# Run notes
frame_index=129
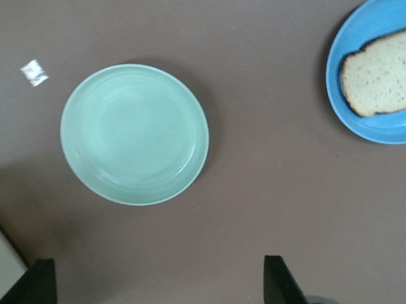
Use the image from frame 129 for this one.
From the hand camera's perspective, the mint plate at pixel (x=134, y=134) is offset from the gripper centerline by 2.9 centimetres up.
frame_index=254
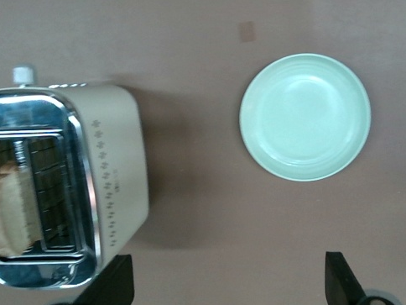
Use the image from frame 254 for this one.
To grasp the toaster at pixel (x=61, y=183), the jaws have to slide left.
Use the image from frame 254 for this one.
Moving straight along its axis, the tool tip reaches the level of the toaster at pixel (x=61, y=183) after 22.0 centimetres.
